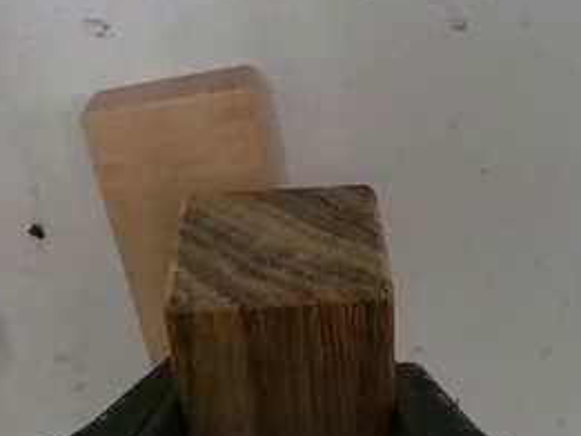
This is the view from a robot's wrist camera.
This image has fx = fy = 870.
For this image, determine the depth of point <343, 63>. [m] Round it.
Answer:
0.16 m
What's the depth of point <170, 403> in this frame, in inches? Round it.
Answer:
5 in
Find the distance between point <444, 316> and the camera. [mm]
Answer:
179 mm
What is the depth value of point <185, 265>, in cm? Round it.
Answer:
12 cm
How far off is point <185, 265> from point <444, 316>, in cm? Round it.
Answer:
8 cm
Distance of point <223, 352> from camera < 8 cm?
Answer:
no
